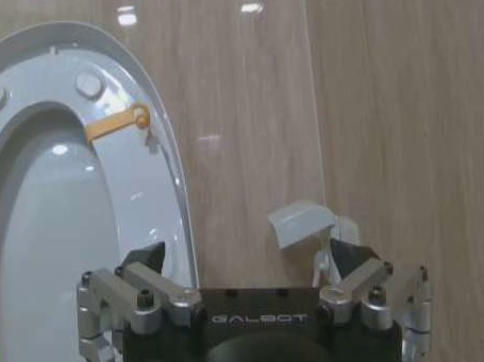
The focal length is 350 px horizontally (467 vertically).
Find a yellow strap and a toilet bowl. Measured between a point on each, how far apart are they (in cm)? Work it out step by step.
Yellow strap: pixel (137, 115), depth ≈ 45.0 cm
Toilet bowl: pixel (39, 172), depth ≈ 47.6 cm
Difference in the image plane ≈ 15.5 cm
Depth difference = 47.6 - 45.0 = 2.6 cm
Distance = √(difference in the image plane² + depth difference²) = √(15.5² + 2.6²) = 15.7 cm
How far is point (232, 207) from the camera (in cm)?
72.5
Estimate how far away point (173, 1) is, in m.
0.771
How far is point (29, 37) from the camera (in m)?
0.518
